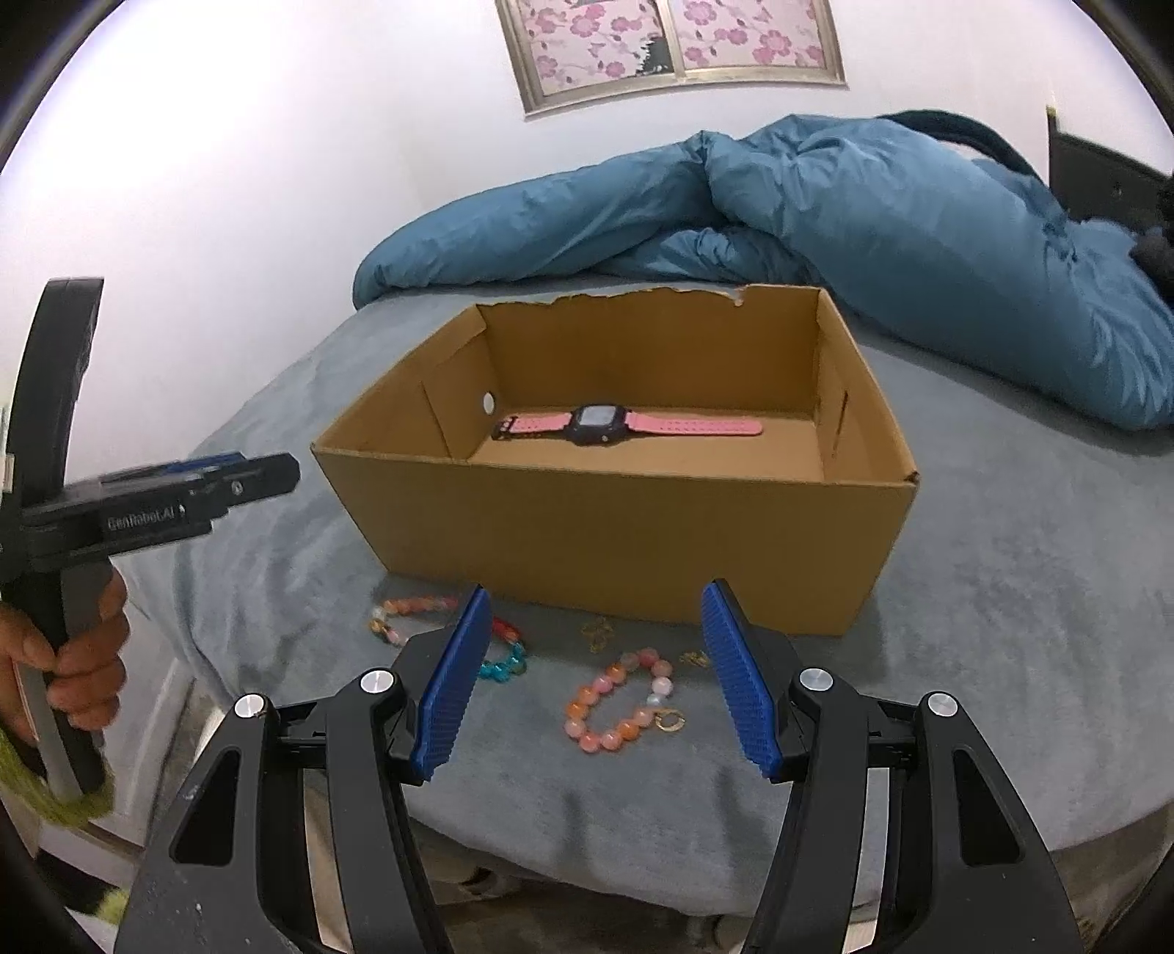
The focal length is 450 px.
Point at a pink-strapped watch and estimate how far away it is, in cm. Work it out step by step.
Pixel: (585, 425)
Edge pixels: (493, 430), (720, 417)
Size in the image = √((720 − 493)² + (430 − 417)²) = 227 px
Actual size ≈ 19.6 cm
Distance = focal length × actual size ÷ size in the image = 450 × 19.6 ÷ 227 = 38.9 cm
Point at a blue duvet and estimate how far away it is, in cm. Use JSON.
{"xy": [784, 223], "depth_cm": 43.3}
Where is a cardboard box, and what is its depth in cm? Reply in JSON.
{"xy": [797, 511], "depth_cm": 15.2}
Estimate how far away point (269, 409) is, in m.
0.565
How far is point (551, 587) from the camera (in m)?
0.233
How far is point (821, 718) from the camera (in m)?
0.063
